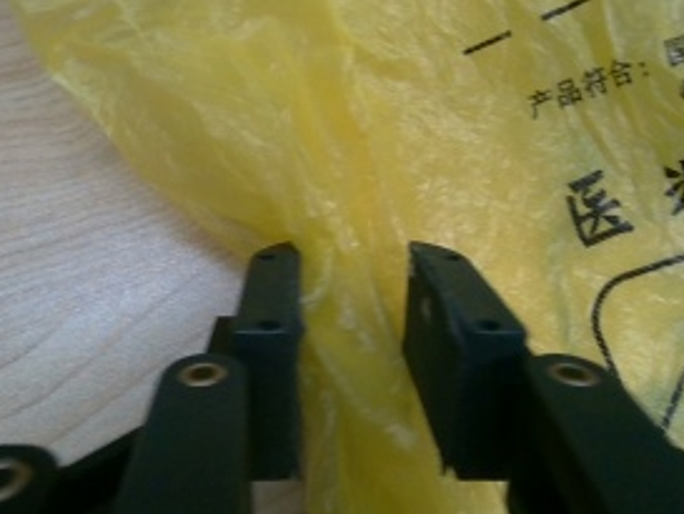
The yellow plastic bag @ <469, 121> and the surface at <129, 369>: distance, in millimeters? 88
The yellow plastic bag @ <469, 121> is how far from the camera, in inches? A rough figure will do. 5
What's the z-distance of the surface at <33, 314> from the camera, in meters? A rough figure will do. 0.11
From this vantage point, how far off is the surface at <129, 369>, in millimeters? 106
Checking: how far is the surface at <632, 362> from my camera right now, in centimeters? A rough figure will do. 11
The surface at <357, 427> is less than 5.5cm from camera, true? No
